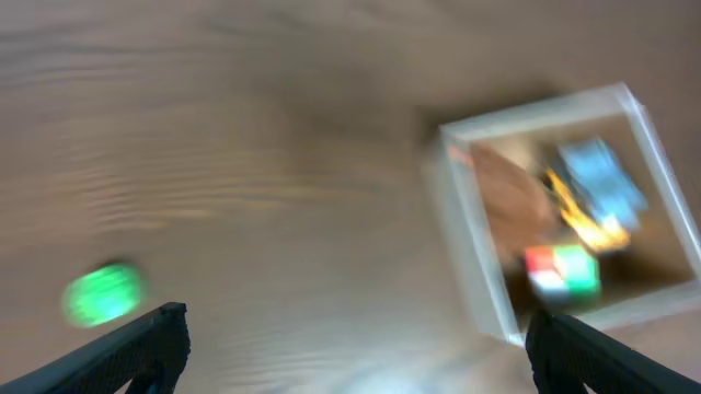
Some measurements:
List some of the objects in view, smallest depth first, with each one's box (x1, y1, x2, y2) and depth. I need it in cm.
- brown object: [470, 144, 556, 270], 32.5 cm
- white box: [427, 84, 701, 346], 33.8 cm
- colorful puzzle cube: [524, 245, 600, 301], 34.2 cm
- light blue object: [559, 139, 647, 230], 35.1 cm
- green ball: [64, 264, 142, 327], 35.1 cm
- yellow and black object: [544, 169, 630, 253], 35.5 cm

